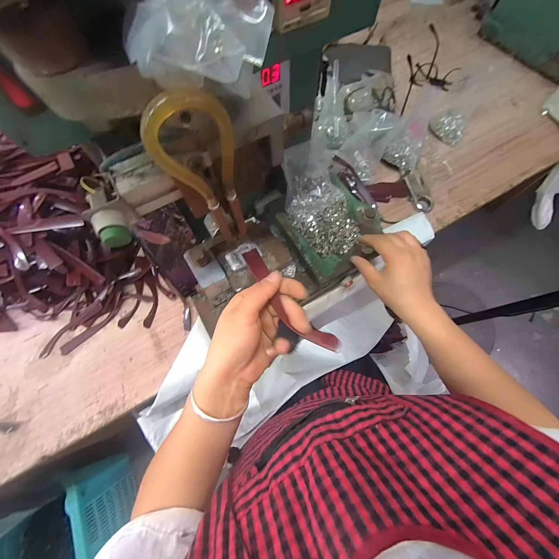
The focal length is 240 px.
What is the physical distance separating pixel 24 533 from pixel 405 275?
4.988 feet

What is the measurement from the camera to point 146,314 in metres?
0.456

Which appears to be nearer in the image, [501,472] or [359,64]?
[501,472]

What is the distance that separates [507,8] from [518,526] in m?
1.193

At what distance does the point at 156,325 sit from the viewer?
1.470 ft

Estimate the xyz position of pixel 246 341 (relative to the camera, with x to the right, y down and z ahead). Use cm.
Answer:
(-3.1, 5.7, 21.9)

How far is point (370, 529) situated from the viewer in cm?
15.1

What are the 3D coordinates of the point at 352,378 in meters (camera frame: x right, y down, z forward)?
(0.152, 0.208, 0.499)

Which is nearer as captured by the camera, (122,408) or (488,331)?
(122,408)

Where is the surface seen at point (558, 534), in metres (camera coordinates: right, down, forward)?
(0.169, 0.155, 0.145)

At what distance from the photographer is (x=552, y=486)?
0.161m

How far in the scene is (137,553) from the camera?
8.30 inches

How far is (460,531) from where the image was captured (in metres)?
0.153

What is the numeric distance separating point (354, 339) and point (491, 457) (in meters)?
0.420

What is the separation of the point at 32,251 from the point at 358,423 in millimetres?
504

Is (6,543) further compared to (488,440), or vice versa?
(6,543)

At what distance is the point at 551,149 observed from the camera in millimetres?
597

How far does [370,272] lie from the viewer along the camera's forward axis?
1.177ft

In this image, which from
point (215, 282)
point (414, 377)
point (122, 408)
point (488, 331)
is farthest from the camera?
point (488, 331)

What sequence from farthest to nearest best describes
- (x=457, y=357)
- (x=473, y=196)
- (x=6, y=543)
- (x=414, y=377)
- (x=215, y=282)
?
1. (x=6, y=543)
2. (x=414, y=377)
3. (x=473, y=196)
4. (x=457, y=357)
5. (x=215, y=282)

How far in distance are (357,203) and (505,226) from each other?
5.592ft

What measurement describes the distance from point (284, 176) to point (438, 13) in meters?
0.998

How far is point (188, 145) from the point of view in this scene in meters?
0.155
